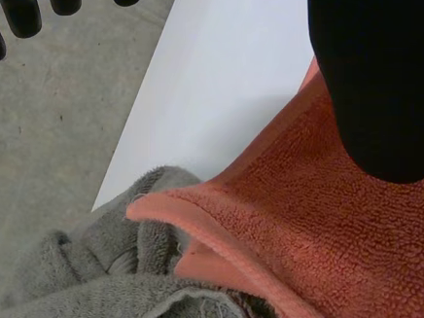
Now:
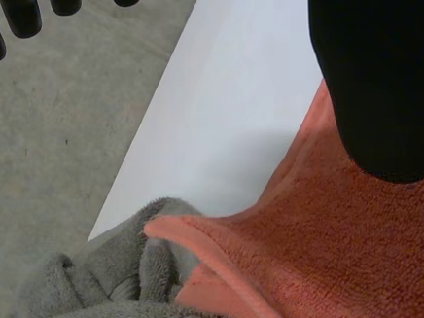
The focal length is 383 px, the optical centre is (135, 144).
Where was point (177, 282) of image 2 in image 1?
[176, 252]
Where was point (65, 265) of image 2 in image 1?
[61, 242]
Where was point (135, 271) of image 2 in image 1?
[134, 244]
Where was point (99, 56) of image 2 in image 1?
[90, 26]
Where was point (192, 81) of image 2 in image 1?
[187, 45]
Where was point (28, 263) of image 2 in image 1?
[30, 243]
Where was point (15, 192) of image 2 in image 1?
[11, 171]
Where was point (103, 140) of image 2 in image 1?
[99, 114]
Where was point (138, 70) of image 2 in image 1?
[132, 39]
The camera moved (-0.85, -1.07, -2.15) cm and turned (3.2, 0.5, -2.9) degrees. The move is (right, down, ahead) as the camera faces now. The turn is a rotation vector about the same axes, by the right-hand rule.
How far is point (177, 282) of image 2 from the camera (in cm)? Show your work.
Match in image 1: (176, 252)
Lens distortion: small
With the camera's turn undone = (176, 252) rotated by (-3.2, -0.5, 2.9) degrees = (167, 277)
Disparity in x = 167 - 177 = -10 px
Pixels from centre = 167 - 135 = 32 px
Depth = (focal length · move right - pixels from centre · move ahead) / disparity = (383 · (-0.85) - 32 · (-2.15)) / (-10) = (-325.55 - (-68.8)) / (-10) = -256.75 / (-10) = 25.7 cm
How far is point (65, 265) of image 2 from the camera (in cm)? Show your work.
Match in image 1: (61, 242)
Lens distortion: small
With the camera's turn undone = (61, 242) rotated by (-3.2, -0.5, 2.9) degrees = (51, 261)
Disparity in x = 51 - 65 = -14 px
Pixels from centre = 51 - 135 = -84 px
Depth = (focal length · move right - pixels from centre · move ahead) / disparity = (383 · (-0.85) - (-84) · (-2.15)) / (-14) = (-325.55 - 180.6) / (-14) = -506.15 / (-14) = 36.2 cm
